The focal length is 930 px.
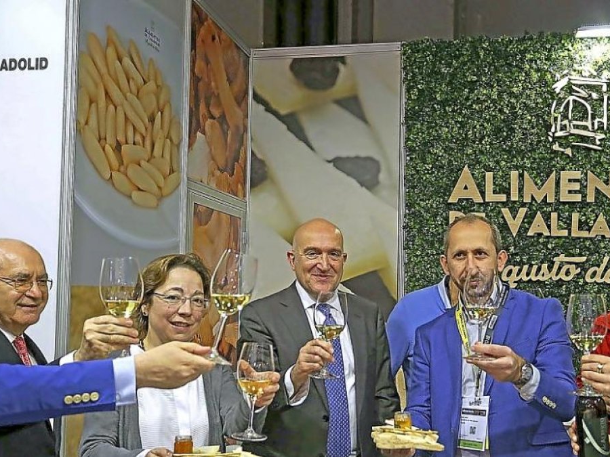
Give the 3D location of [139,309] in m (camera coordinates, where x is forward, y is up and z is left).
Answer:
(3.15, -0.27, 0.56)

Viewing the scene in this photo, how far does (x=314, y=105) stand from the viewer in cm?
743

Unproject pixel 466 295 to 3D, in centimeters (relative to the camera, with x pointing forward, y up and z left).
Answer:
(295, -21, -52)

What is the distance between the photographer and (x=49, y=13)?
448 centimetres

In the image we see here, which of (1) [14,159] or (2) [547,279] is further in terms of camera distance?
(2) [547,279]

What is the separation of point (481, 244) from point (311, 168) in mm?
3710

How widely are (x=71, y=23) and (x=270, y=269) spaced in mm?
3251

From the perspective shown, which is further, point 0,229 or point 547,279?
point 547,279

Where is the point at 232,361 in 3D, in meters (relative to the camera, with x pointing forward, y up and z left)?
(5.55, -0.79, 0.43)

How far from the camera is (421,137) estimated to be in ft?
23.4

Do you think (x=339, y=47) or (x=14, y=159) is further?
(x=339, y=47)

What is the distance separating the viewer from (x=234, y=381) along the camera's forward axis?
3094mm

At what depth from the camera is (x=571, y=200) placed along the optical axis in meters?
6.83

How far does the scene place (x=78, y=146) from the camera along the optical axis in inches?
179

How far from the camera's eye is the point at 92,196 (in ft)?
15.3

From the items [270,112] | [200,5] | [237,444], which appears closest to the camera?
[237,444]

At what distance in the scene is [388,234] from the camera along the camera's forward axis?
714cm

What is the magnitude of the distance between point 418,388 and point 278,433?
1.82 feet

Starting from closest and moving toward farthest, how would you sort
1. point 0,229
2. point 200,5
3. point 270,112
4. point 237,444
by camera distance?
point 237,444 → point 0,229 → point 200,5 → point 270,112

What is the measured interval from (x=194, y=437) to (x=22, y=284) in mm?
760

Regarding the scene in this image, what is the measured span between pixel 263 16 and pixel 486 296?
581cm

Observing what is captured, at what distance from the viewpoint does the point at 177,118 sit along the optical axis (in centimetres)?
582

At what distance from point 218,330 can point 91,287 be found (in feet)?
8.21
